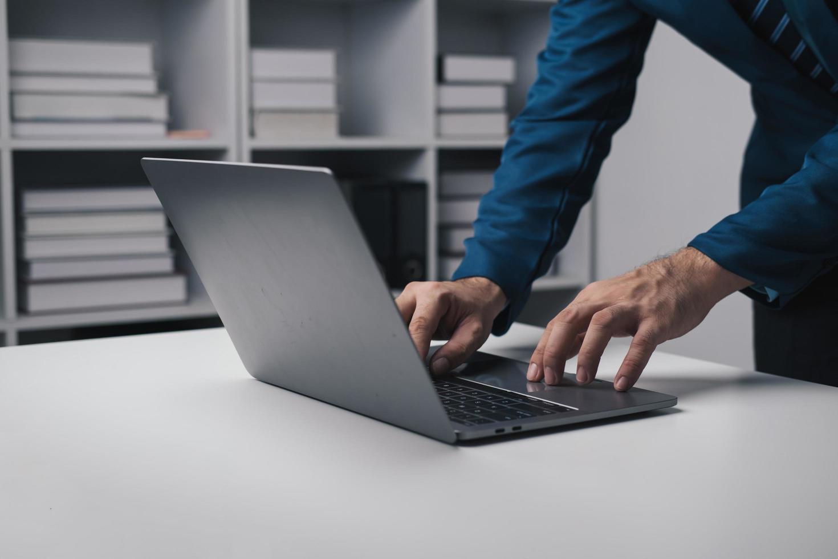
Q1. What's the z-distance of the laptop from the camera? Tell me briefly.
A1. 101.0 cm.

